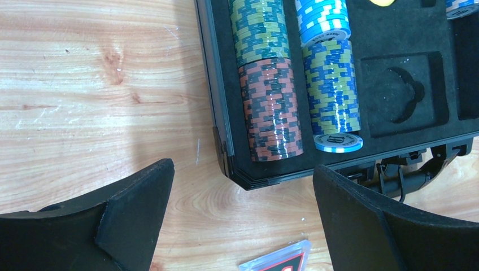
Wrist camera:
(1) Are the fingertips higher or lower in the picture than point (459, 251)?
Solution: higher
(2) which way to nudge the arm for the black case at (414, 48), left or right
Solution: right
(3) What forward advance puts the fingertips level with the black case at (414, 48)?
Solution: 11.9 centimetres
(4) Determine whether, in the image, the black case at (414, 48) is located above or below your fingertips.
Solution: above
